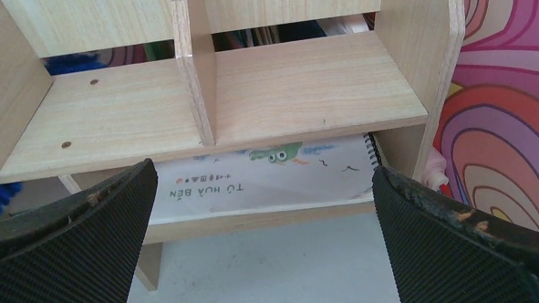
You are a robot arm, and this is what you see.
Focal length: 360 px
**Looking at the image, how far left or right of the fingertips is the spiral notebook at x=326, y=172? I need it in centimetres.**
My estimate is 6.6 centimetres to the right.

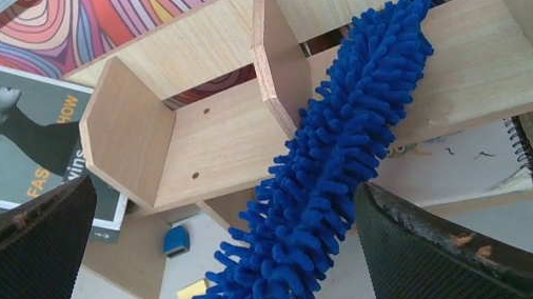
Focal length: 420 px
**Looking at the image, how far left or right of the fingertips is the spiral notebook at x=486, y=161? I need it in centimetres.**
My estimate is 24.6 centimetres to the right.

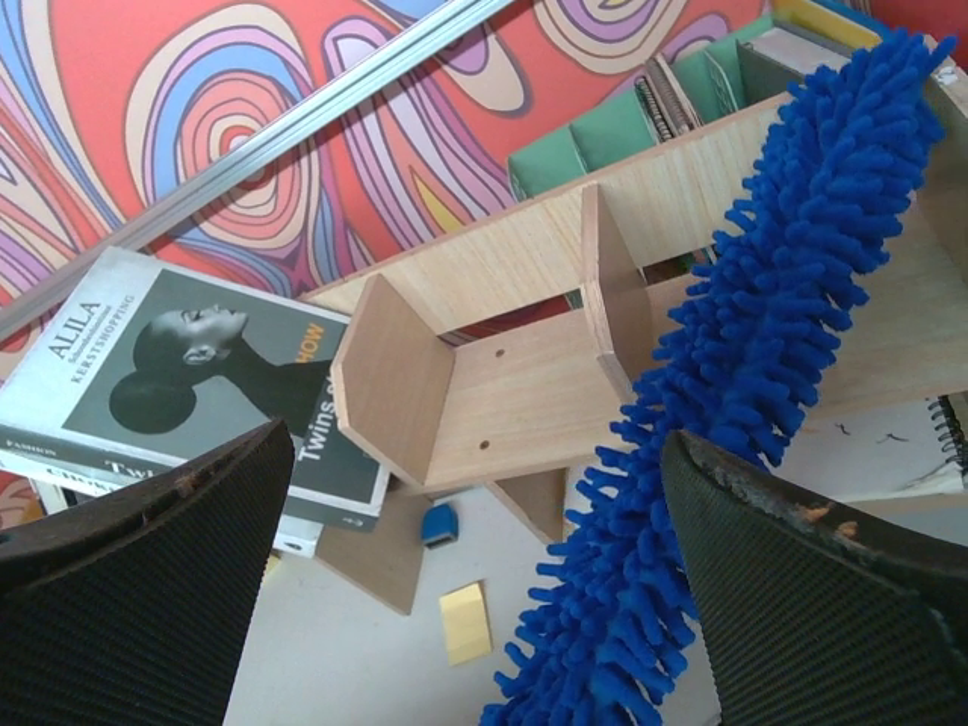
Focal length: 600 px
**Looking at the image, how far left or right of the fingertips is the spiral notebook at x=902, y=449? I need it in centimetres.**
My estimate is 28.4 centimetres to the right.

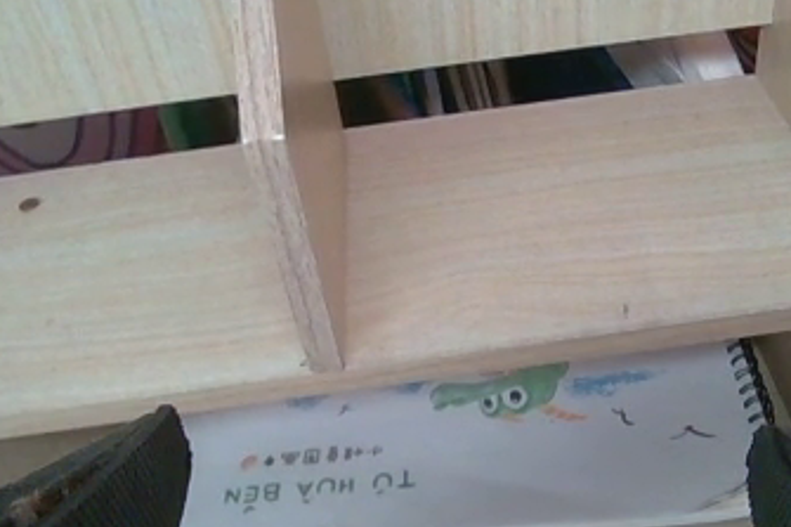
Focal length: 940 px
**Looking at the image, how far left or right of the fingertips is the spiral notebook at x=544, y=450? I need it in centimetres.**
My estimate is 3.0 centimetres to the right.

